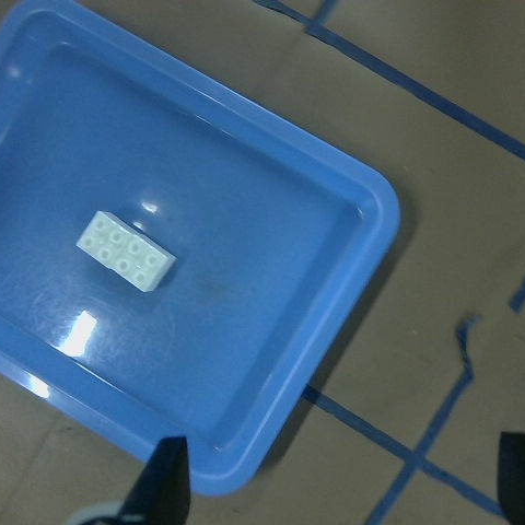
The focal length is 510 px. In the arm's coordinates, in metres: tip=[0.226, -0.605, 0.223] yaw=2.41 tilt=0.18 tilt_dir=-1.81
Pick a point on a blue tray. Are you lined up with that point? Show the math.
Blue tray: at (78, 120)
Where the gripper would land: (346, 358)
Offset right in the picture: about -0.209 m
Offset up in the picture: about 0.190 m
Picture right, in the arm's axes = (cos(yaw), sin(yaw)) = (cos(2.41), sin(2.41)) = (-0.744, 0.668)
Picture up, in the arm's axes = (-sin(yaw), cos(yaw)) = (-0.668, -0.744)
Move = offset right * picture right + offset up * picture up = -0.209 * (-0.744, 0.668) + 0.190 * (-0.668, -0.744) = (0.029, -0.281) m
New position = tip + move = (0.226, -0.605) + (0.029, -0.281) = (0.255, -0.886) m
Length of the move = sqrt(0.029^2 + (-0.281)^2) = 0.282 m
Lined up (within 0.02 m)? 0.282 >= 0.02, so no
